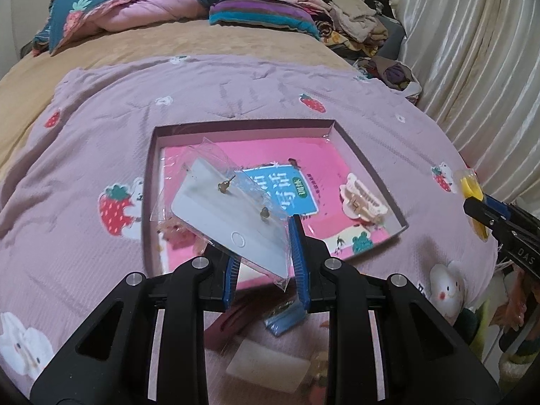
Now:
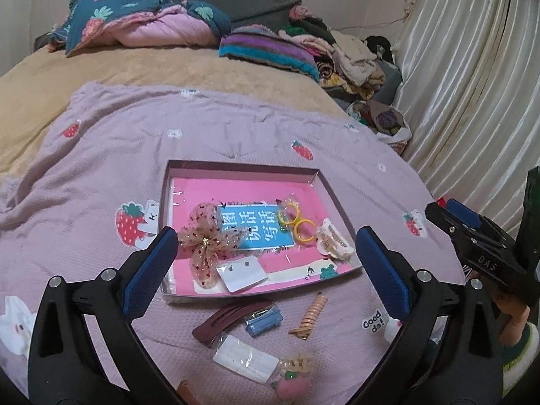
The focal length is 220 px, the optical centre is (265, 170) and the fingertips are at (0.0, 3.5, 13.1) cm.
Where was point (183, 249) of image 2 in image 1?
[181, 234]
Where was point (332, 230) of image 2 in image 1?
[359, 187]
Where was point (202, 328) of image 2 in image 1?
[209, 333]
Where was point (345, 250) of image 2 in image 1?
[378, 210]
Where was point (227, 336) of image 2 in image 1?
[242, 340]
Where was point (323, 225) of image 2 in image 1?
[348, 182]
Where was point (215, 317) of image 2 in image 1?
[224, 318]
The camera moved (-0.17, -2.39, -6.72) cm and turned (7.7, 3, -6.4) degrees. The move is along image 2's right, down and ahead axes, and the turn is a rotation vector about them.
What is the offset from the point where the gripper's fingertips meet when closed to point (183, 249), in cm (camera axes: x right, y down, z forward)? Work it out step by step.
Same point in image 1: (181, 234)
Lens distortion: large, but it mostly cancels out here
Without the rotation = (181, 234) rotated by (-7.7, -3, 6.4) degrees = (154, 258)
Disparity in x = 154 − 183 = -29 px
Pixels from centre = 154 − 265 = -111 px
Depth = (focal length × move right − pixels from centre × move ahead) ÷ disparity = (220 × (-0.17) − (-111) × (-6.72)) ÷ (-29) = (-37.4 − 745.92) ÷ (-29) = -783.32 ÷ (-29) = 27.0 cm
Right of the camera ≈ -11.2 cm
Down from the camera ≈ 10.8 cm
From the fingertips = (right, down, depth) − fingertips = (-11.2, 10.8, 27.0) − (0.0, 3.5, 13.1) = (-11.2, 7.3, 13.9) cm
If I closed now, would that point be between the fingertips? no
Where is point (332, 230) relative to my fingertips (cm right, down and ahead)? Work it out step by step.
Same point in image 1: (359, 187)
Lens distortion: too large to triangulate
Estimated depth ≈ 34.5 cm
Right of the camera ≈ 11.2 cm
Down from the camera ≈ 10.1 cm
From the fingertips = (right, down, depth) − fingertips = (11.2, 10.1, 34.5) − (0.0, 3.5, 13.1) = (11.2, 6.6, 21.4) cm
If I closed now, would that point be between the fingertips? no
